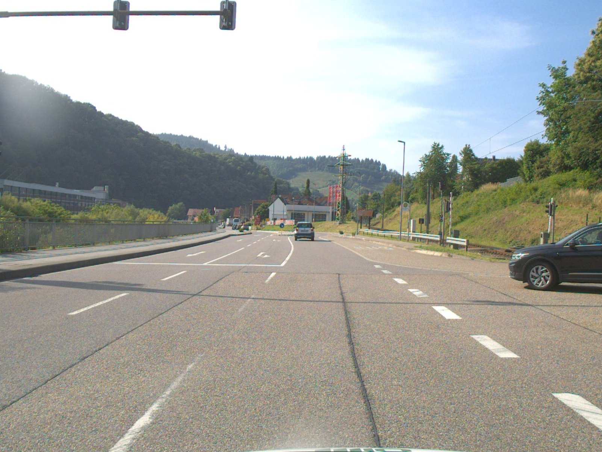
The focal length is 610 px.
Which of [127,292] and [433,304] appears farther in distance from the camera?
[127,292]

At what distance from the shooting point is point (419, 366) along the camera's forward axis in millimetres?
6569

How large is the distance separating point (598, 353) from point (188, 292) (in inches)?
333

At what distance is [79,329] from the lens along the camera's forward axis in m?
8.72

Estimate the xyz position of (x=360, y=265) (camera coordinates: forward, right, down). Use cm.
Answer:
(2289, 225, 141)

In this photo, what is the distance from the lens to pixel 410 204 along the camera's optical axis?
49.1 meters

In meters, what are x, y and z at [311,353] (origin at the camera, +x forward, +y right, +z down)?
(7.29, 0.13, 1.45)

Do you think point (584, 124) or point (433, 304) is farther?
point (584, 124)

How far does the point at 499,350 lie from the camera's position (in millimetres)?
7452

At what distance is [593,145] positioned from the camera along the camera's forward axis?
143 ft

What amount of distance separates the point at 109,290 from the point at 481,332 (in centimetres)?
839

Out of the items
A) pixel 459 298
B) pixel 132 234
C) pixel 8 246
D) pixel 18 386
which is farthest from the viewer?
pixel 132 234

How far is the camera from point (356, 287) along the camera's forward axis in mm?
14551

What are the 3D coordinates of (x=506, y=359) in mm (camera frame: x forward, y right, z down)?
(7010, 2402, 1487)

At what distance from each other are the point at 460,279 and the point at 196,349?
11.3 m

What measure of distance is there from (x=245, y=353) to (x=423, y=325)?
3.32 metres

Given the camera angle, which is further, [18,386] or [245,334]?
[245,334]

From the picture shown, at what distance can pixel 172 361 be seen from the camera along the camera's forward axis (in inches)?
267

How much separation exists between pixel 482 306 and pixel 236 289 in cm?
563

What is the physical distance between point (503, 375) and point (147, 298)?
7847 millimetres

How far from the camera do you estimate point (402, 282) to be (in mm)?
16109

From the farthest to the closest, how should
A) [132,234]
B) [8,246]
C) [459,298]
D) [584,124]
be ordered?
[584,124]
[132,234]
[8,246]
[459,298]

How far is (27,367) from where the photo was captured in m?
6.45
